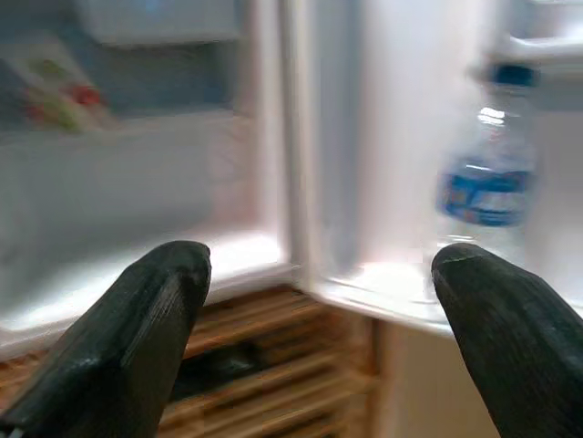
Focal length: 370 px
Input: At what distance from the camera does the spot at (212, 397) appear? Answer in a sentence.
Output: As far as I can tell, the spot at (212, 397) is 54.2 cm from the camera.
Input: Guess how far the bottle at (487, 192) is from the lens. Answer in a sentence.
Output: The estimated depth of the bottle at (487, 192) from the camera is 26.8 cm.
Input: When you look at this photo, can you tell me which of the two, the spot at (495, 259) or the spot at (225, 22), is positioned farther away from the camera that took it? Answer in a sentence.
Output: Looking at the spot at (495, 259) and the spot at (225, 22), the one further back is the spot at (225, 22).
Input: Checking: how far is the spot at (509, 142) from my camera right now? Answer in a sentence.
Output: Along the camera's viewing axis, the spot at (509, 142) is 26.0 cm out.
